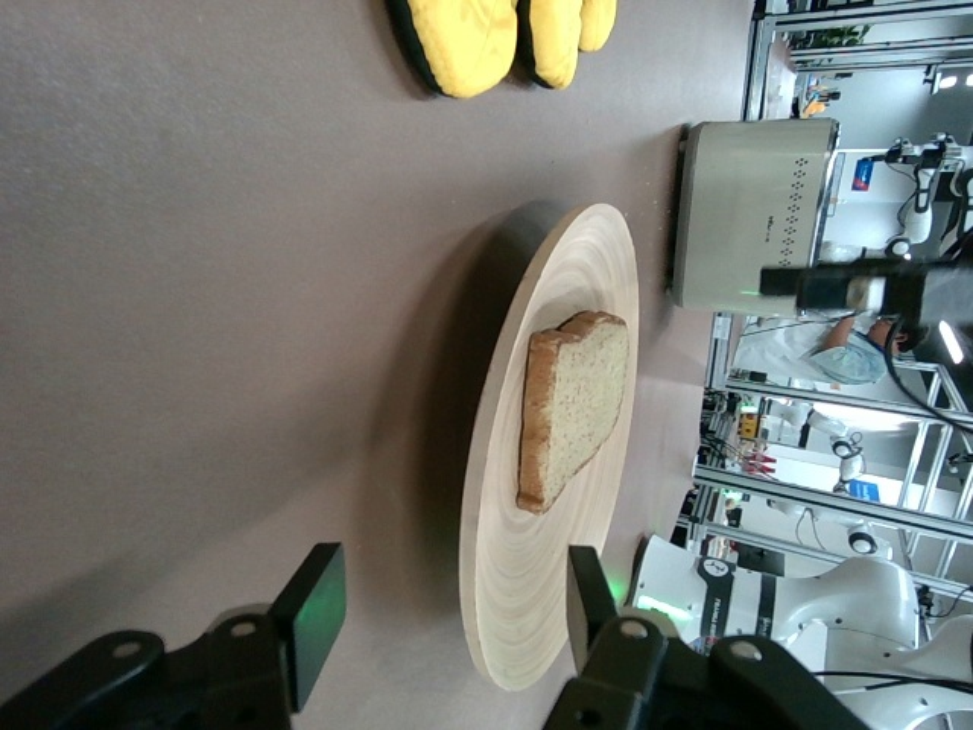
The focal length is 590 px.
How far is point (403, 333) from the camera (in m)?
0.258
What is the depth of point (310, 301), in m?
0.204
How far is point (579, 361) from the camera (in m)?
0.338
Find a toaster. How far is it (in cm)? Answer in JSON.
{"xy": [753, 215], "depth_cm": 73.1}
